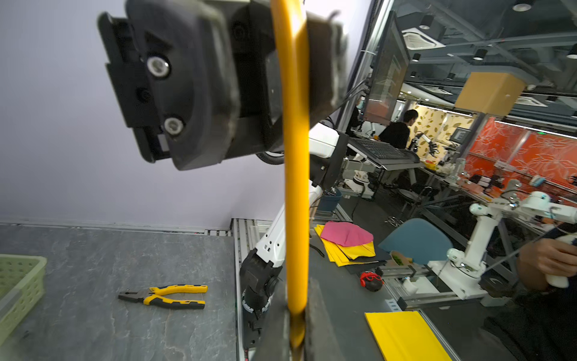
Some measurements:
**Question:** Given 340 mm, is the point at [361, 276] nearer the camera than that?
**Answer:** no

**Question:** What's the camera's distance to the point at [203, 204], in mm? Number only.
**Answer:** 683

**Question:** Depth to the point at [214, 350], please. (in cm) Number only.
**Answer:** 40.6

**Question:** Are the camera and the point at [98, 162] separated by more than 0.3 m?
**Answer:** yes

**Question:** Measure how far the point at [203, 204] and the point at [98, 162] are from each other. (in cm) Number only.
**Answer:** 28.9

